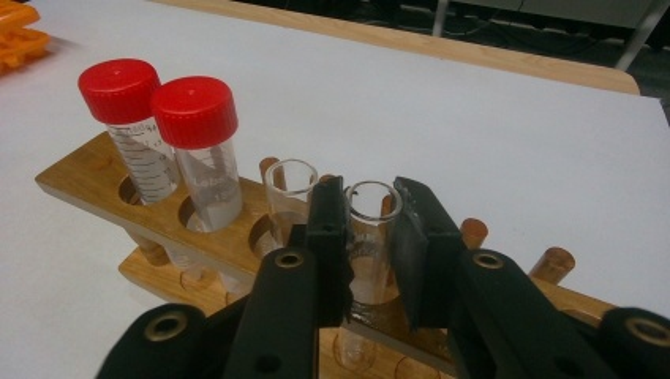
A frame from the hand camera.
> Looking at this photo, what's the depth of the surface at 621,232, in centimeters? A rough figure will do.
around 21 centimeters
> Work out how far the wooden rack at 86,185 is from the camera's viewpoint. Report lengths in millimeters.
around 131 millimeters
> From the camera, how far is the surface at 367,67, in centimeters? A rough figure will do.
around 36 centimeters
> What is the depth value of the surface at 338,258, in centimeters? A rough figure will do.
around 7 centimeters
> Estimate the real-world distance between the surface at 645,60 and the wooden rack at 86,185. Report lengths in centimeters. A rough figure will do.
around 223 centimeters
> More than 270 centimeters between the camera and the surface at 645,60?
no
